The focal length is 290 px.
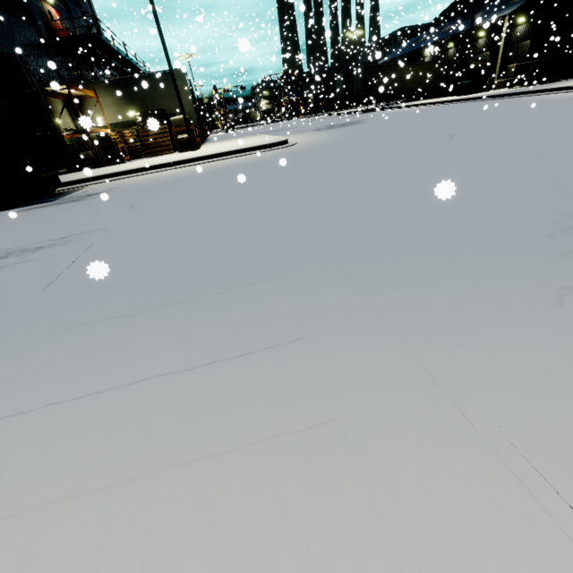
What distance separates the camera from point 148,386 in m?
1.63

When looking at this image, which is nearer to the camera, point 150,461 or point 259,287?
point 150,461

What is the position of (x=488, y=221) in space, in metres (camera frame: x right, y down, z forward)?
(2.00, -0.64, 2.83)

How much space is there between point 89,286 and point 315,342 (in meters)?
2.58

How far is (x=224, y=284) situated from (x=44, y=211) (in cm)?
802

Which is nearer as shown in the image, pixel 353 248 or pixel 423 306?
pixel 423 306

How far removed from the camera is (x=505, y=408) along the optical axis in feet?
4.01

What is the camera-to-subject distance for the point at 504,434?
3.72 feet

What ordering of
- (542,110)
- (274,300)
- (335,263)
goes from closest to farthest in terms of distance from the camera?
(274,300)
(335,263)
(542,110)

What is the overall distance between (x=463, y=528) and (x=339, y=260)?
6.55 ft

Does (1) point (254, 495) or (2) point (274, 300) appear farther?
(2) point (274, 300)

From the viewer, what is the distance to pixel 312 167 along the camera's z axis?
707 cm

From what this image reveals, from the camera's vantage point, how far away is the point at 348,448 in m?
1.19

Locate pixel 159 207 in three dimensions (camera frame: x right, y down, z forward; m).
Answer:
(-2.58, -1.61, 5.83)

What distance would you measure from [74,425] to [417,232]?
3062 mm

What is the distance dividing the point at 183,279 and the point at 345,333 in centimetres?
172

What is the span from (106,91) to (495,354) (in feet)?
89.6

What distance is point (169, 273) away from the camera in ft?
9.66

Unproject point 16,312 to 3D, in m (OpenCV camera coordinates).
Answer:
(-2.56, 0.24, 2.71)

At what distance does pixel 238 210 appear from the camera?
4656mm

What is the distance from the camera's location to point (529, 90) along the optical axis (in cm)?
1700

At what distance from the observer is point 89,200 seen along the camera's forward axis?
8188 millimetres

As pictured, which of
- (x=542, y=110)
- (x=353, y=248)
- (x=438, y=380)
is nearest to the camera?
(x=438, y=380)
